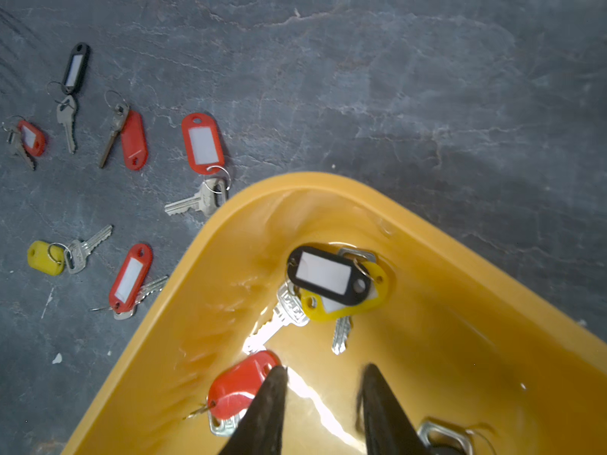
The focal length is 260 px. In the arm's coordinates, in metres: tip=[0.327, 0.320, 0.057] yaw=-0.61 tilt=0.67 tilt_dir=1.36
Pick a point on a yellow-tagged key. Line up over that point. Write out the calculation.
Yellow-tagged key: at (41, 262)
Where the gripper would land: (349, 339)
Error right in the image ≈ -0.265 m
Error up in the image ≈ 0.037 m
Image right, in the arm's axes = (cos(yaw), sin(yaw)) = (cos(-0.61), sin(-0.61)) = (0.820, -0.573)
Image up, in the arm's axes = (-sin(yaw), cos(yaw)) = (0.573, 0.820)
Move = error right · image right + error up · image up = -0.265 · (0.820, -0.573) + 0.037 · (0.573, 0.820) = (-0.196, 0.182) m
Target = tip + move = (0.327, 0.320) + (-0.196, 0.182) = (0.131, 0.502) m
Length of the move = √((-0.196)² + 0.182²) = 0.267 m
Lined up already (within 0.02 m)? 0.267 ≥ 0.02, so no
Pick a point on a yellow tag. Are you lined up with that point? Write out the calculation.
Yellow tag: at (320, 307)
Where the gripper would land: (349, 339)
Error right in the image ≈ -0.015 m
Error up in the image ≈ 0.015 m
Image right, in the arm's axes = (cos(yaw), sin(yaw)) = (cos(-0.61), sin(-0.61)) = (0.820, -0.573)
Image up, in the arm's axes = (-sin(yaw), cos(yaw)) = (0.573, 0.820)
Move = error right · image right + error up · image up = -0.015 · (0.820, -0.573) + 0.015 · (0.573, 0.820) = (-0.004, 0.021) m
Target = tip + move = (0.327, 0.320) + (-0.004, 0.021) = (0.323, 0.341) m
Length of the move = √((-0.004)² + 0.021²) = 0.021 m
Lined up (within 0.02 m)? 0.021 ≥ 0.02, so no
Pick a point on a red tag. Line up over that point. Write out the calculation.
Red tag: at (233, 389)
Where the gripper would land: (349, 339)
Error right in the image ≈ -0.068 m
Error up in the image ≈ -0.030 m
Image right, in the arm's axes = (cos(yaw), sin(yaw)) = (cos(-0.61), sin(-0.61)) = (0.820, -0.573)
Image up, in the arm's axes = (-sin(yaw), cos(yaw)) = (0.573, 0.820)
Move = error right · image right + error up · image up = -0.068 · (0.820, -0.573) + (-0.030) · (0.573, 0.820) = (-0.073, 0.014) m
Target = tip + move = (0.327, 0.320) + (-0.073, 0.014) = (0.254, 0.334) m
Length of the move = √((-0.073)² + 0.014²) = 0.074 m
Lined up already (within 0.02 m)? 0.074 ≥ 0.02, so no
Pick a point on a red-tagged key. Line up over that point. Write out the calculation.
Red-tagged key: at (200, 133)
Where the gripper would land: (349, 339)
Error right in the image ≈ -0.102 m
Error up in the image ≈ 0.119 m
Image right, in the arm's axes = (cos(yaw), sin(yaw)) = (cos(-0.61), sin(-0.61)) = (0.820, -0.573)
Image up, in the arm's axes = (-sin(yaw), cos(yaw)) = (0.573, 0.820)
Move = error right · image right + error up · image up = -0.102 · (0.820, -0.573) + 0.119 · (0.573, 0.820) = (-0.015, 0.156) m
Target = tip + move = (0.327, 0.320) + (-0.015, 0.156) = (0.312, 0.476) m
Length of the move = √((-0.015)² + 0.156²) = 0.157 m
Lined up already (within 0.02 m)? 0.157 ≥ 0.02, so no
